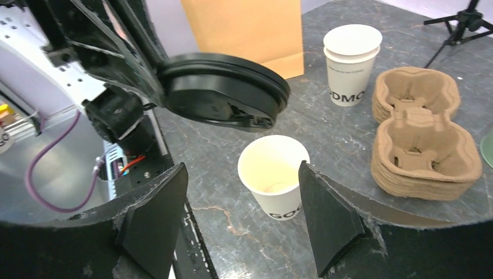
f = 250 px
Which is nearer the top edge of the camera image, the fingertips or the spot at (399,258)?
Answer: the fingertips
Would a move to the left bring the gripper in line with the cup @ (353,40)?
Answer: no
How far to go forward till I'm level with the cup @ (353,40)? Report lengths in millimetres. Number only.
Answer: 303
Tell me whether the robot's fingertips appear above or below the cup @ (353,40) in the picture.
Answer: below
